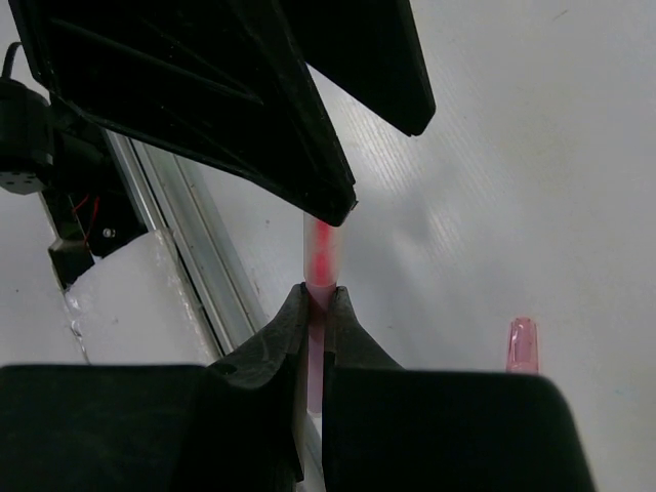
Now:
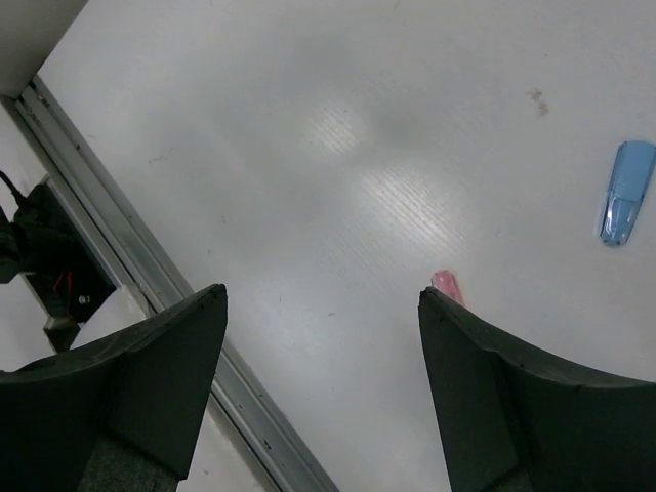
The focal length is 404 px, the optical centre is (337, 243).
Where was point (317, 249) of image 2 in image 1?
[392, 255]
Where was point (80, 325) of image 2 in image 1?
[95, 259]
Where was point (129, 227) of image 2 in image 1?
[175, 164]
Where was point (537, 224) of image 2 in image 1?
[638, 301]
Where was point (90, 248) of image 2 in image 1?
[124, 175]
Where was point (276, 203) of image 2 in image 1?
[358, 191]
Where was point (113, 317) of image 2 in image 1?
[137, 262]
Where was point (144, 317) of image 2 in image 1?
[172, 270]
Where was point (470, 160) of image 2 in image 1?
[588, 213]
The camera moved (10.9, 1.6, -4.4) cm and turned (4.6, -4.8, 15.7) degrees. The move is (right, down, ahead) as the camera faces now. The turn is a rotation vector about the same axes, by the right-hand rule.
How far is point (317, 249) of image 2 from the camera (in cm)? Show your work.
Same point in image 1: (392, 255)
Lens distortion: small
Without the rotation = (392, 255) rotated by (-4.6, 4.8, -15.7) degrees = (433, 267)
Parallax in x = 433 - 317 = 116 px
Pixels from centre = 433 - 337 = 96 px
Depth = (focal length * move right - pixels from centre * move ahead) / parallax = (404 * 10.9 - 96 * (-4.4)) / 116 = (4403.6 - (-422.4)) / 116 = 4826 / 116 = 41.6 cm
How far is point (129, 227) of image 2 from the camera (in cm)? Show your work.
Same point in image 1: (175, 164)
Lens distortion: small
Without the rotation = (175, 164) rotated by (-4.6, 4.8, -15.7) degrees = (204, 239)
Parallax in x = 204 - 129 = 75 px
Pixels from centre = 204 - 337 = -133 px
Depth = (focal length * move right - pixels from centre * move ahead) / parallax = (404 * 10.9 - (-133) * (-4.4)) / 75 = (4403.6 - 585.2) / 75 = 3818.4 / 75 = 50.9 cm
